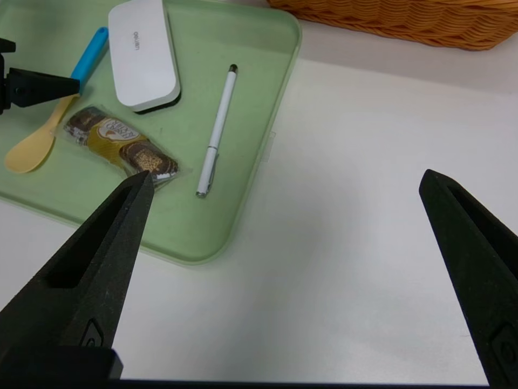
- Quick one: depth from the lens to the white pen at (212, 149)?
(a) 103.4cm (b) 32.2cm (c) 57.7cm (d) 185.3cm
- b
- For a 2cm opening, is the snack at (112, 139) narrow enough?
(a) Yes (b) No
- b
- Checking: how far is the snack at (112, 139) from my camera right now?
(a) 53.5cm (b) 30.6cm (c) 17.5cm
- b
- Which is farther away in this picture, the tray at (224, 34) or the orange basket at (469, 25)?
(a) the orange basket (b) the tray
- b
